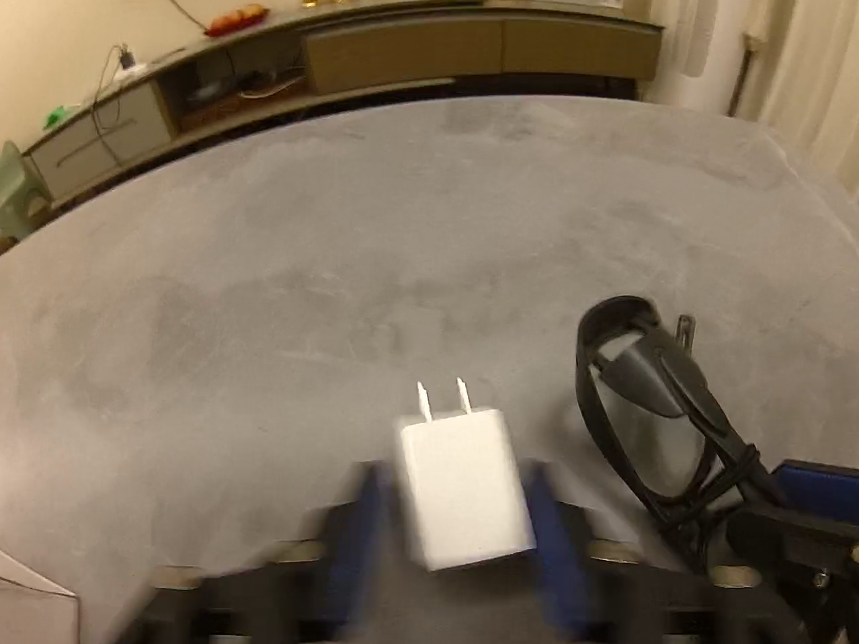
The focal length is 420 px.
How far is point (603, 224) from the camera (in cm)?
19.8
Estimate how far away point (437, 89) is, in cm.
114.9
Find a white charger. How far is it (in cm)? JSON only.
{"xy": [465, 507], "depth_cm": 10.4}
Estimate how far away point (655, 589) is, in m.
0.064
